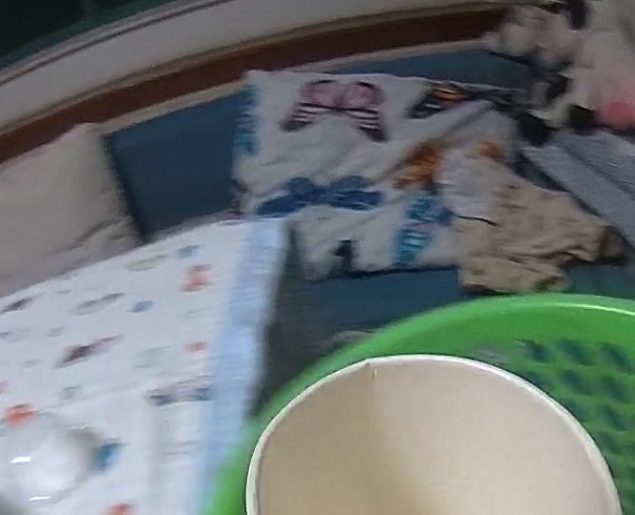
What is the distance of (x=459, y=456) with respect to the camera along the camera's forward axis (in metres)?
0.121

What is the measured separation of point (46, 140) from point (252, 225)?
1230mm

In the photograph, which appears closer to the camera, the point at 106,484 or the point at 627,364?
the point at 627,364

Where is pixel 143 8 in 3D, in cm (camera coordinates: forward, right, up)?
(191.6, -64.2, 90.8)

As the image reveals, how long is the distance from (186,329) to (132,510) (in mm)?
178

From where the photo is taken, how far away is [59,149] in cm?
122.2

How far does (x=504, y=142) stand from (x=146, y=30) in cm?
129.3

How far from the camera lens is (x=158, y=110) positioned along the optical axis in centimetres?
144.7

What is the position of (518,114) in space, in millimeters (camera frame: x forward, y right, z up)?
(1200, 416, 322)

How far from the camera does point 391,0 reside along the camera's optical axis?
1862 millimetres

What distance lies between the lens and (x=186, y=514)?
274 mm

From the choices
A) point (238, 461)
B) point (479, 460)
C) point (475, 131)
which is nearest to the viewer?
point (479, 460)

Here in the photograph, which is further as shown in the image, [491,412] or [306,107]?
[306,107]

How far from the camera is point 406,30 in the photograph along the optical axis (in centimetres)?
151.6

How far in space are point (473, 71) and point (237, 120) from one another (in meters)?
0.532

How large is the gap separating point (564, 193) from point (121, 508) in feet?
3.311

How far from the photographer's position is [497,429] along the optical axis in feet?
0.374

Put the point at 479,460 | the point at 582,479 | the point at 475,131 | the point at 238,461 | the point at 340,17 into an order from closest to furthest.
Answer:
the point at 582,479, the point at 479,460, the point at 238,461, the point at 475,131, the point at 340,17

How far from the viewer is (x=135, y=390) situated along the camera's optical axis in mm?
388

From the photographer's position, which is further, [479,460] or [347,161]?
[347,161]

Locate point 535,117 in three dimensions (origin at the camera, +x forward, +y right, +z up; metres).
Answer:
(1.169, 0.441, 0.312)

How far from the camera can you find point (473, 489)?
0.122 m

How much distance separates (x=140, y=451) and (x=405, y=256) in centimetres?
80.0
